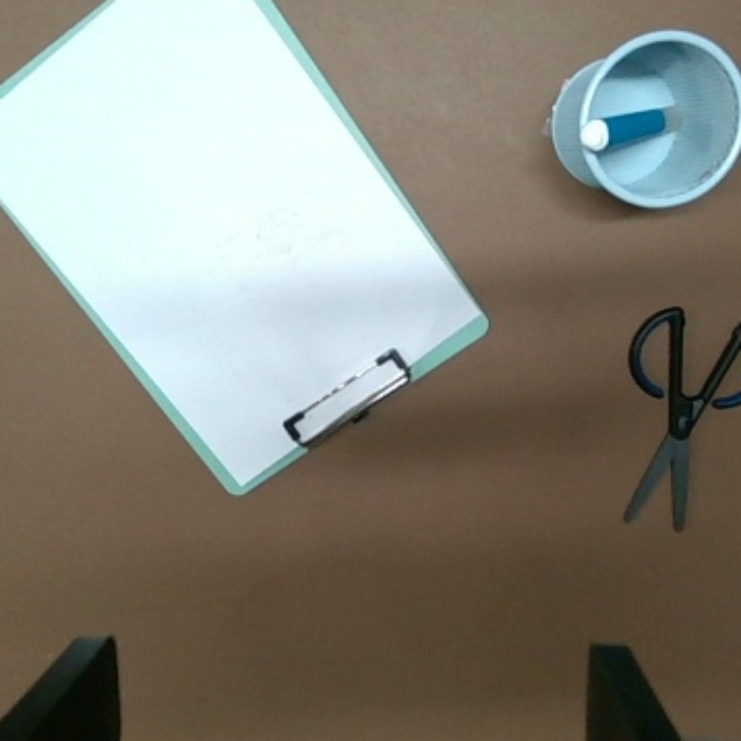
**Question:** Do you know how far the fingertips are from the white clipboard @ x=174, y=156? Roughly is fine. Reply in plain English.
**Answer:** The gap from the gripper tips to the white clipboard is around 43 cm.

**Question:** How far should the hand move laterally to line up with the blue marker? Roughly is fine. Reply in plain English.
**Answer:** Measured sideways from the fingers, the position of the blue marker is 13 cm to the right.

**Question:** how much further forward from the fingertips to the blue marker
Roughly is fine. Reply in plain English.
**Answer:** Depth-wise, along the approach, the blue marker lies in front of the fingers by 29 cm.

